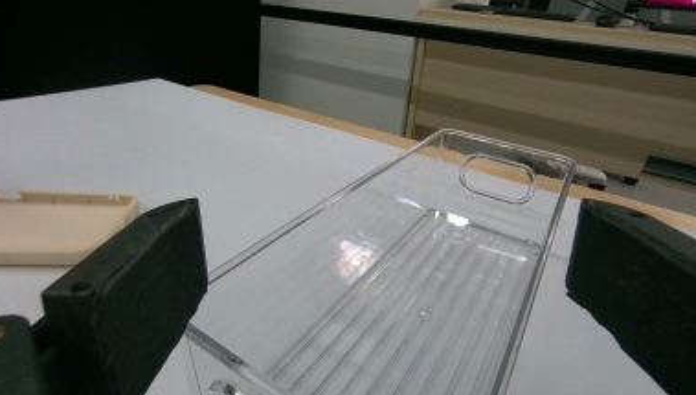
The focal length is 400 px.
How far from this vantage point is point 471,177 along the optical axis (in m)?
0.306

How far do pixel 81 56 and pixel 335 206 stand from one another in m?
1.382

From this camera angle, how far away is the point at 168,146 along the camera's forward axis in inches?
16.95

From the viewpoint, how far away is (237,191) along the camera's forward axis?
0.350m

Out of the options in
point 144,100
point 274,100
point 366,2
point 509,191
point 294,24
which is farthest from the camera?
point 274,100

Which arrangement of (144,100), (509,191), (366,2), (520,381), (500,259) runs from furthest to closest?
(366,2) → (144,100) → (509,191) → (500,259) → (520,381)

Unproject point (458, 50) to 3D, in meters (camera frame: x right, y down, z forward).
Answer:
(0.391, -0.522, 1.399)

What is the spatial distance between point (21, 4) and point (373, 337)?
1369 mm

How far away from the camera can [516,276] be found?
26.9 centimetres

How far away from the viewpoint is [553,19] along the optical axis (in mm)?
1373

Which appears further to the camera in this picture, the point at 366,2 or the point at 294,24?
the point at 294,24

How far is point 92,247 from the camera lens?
262 mm

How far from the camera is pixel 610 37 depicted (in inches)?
44.59

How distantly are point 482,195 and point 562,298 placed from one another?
0.097 m

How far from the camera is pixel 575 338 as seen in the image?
0.223 m

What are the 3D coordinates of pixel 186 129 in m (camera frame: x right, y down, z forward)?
(-0.196, -0.083, 0.482)

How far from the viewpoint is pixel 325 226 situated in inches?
8.02

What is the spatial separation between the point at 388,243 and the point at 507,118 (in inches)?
50.06

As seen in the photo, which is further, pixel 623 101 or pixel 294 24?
pixel 294 24

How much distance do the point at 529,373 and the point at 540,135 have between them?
132.6cm

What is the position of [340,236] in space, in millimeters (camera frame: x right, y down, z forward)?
(-4, 21, 222)

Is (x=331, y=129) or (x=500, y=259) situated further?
(x=331, y=129)

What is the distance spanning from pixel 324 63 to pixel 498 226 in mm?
1519
